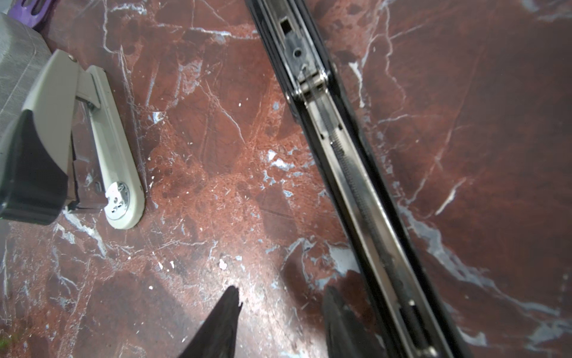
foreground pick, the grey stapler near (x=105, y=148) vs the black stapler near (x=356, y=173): black stapler
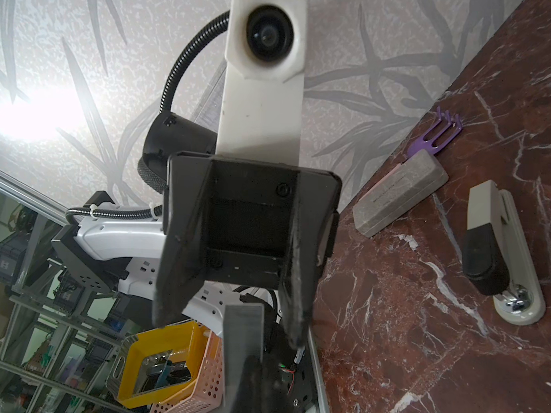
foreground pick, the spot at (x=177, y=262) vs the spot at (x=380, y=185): spot at (x=177, y=262)
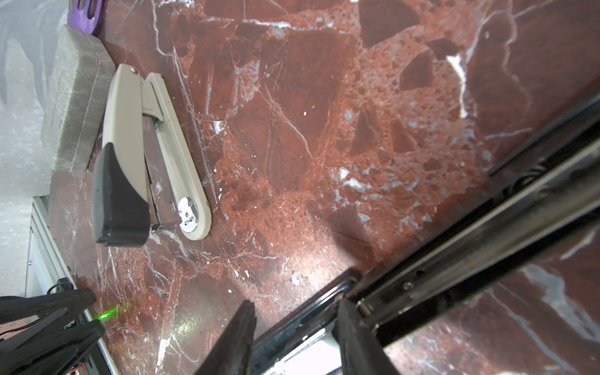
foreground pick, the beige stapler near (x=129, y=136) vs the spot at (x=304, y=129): spot at (x=304, y=129)
